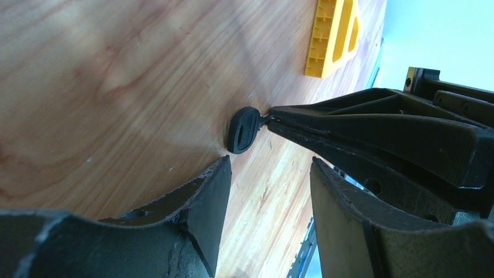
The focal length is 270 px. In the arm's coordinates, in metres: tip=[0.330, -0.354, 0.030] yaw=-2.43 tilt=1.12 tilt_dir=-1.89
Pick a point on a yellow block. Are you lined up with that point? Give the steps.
Yellow block: at (330, 40)
Where the gripper would land if lowered straight down: (269, 161)
Gap right in the image ≈ 0.112 m
Gap up in the image ≈ 0.054 m
Image right, in the arm's axes = (cos(yaw), sin(yaw)) = (cos(-2.43), sin(-2.43)) = (-0.757, -0.653)
Image up, in the arm's axes = (-sin(yaw), cos(yaw)) = (0.653, -0.757)
Move = gap right * image right + gap up * image up = 0.112 * (-0.757, -0.653) + 0.054 * (0.653, -0.757) = (-0.050, -0.114) m
Target = tip + move = (0.330, -0.354) + (-0.050, -0.114) = (0.280, -0.468) m
Length of the move = sqrt((-0.050)^2 + (-0.114)^2) = 0.124 m
Lined up (within 0.02 m)? 0.124 >= 0.02, so no
